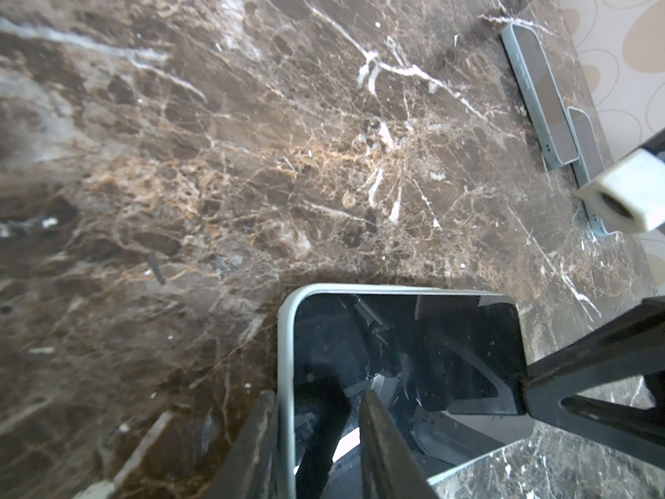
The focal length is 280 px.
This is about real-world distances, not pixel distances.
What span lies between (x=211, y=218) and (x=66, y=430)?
67 millimetres

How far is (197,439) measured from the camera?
0.277 ft

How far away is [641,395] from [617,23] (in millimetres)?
560

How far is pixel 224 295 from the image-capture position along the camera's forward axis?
0.319 feet

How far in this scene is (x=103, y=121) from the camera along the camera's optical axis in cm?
8.7

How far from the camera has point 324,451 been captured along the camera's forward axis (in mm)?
97

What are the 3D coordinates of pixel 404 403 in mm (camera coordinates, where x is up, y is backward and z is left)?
(-61, -121, -30)

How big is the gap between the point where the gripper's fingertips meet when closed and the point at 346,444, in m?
0.021

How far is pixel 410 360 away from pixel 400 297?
0.087 feet

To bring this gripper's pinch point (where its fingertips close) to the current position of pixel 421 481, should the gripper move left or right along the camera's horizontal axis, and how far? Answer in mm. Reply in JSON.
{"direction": "right", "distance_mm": 25}

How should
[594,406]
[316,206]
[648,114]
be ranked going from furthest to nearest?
[648,114] → [594,406] → [316,206]

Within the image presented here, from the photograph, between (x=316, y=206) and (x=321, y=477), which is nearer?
(x=321, y=477)

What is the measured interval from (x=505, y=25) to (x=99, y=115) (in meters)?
0.410

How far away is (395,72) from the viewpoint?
184mm

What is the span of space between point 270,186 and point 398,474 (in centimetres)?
9.8

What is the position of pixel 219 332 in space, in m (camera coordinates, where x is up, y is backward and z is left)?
(-0.027, -0.094, 0.039)

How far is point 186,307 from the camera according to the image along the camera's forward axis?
0.295 ft

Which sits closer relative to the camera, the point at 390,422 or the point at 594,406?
the point at 390,422

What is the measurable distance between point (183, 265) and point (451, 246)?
0.153 m

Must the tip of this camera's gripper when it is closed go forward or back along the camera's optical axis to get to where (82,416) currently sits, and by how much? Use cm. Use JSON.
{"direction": "back", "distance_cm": 2.3}

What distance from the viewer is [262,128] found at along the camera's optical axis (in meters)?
0.120

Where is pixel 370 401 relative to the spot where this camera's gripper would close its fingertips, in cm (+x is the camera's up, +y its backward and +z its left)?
(0.7, 0.7, -1.7)

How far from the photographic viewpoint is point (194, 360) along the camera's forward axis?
0.088 m

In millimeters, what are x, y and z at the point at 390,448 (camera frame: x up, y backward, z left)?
(-46, -70, -14)

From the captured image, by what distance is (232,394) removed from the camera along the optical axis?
9.3cm

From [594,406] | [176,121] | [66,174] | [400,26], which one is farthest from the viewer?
[400,26]

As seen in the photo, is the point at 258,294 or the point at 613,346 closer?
the point at 258,294
